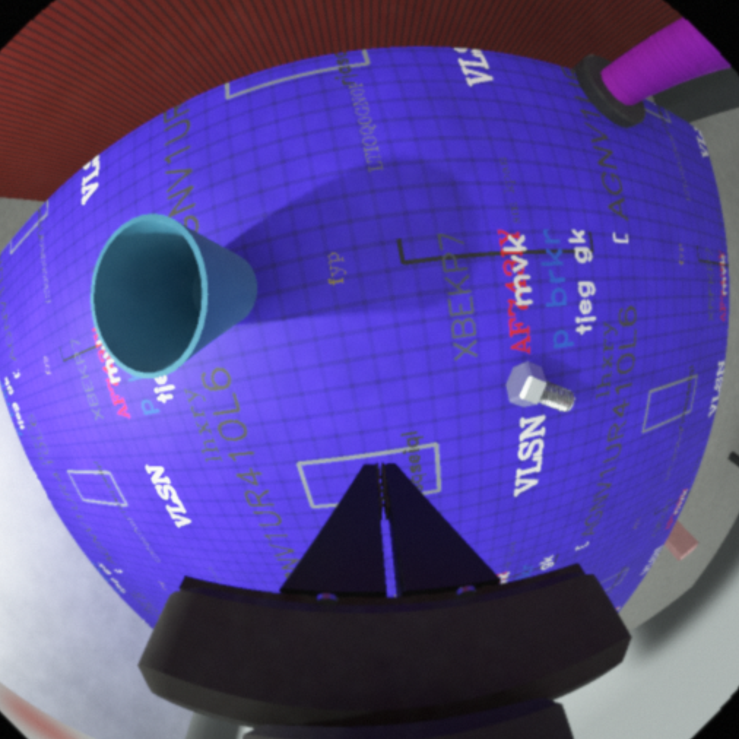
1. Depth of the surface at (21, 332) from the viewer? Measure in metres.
That's 0.215 m.
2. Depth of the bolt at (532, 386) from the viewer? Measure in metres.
That's 0.206 m.
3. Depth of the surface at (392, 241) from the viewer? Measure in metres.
That's 0.209 m.
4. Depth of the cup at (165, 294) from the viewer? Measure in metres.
That's 0.181 m.
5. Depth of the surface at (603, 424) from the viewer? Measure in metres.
That's 0.252 m.
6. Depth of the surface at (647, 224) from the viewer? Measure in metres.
That's 0.195 m.
